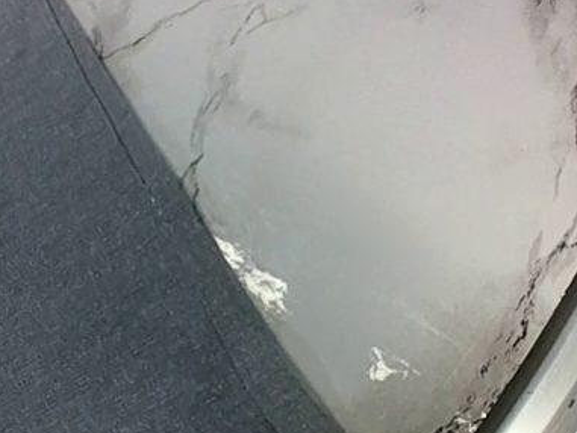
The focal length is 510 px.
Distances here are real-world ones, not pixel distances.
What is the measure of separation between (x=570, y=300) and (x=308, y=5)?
94 millimetres

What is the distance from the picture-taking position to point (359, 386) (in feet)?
0.340

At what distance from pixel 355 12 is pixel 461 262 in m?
0.065

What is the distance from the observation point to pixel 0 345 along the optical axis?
10.9 cm

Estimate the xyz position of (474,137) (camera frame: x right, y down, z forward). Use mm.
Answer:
(43, -19, 112)

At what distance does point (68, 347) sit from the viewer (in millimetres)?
108

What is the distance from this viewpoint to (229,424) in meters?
0.102

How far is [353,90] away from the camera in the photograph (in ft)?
0.379

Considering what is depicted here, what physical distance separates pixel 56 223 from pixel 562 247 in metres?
0.118

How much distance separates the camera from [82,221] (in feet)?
0.371

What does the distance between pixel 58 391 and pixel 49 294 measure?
23 mm

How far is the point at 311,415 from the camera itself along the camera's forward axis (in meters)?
0.102

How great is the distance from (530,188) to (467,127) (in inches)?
0.79

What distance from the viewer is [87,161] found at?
0.116m

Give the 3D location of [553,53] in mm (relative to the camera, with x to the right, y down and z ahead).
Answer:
(67, -43, 114)

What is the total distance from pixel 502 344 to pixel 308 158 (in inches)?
2.35

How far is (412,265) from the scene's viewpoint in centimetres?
10.8

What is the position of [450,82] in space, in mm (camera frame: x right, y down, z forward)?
(38, -32, 114)
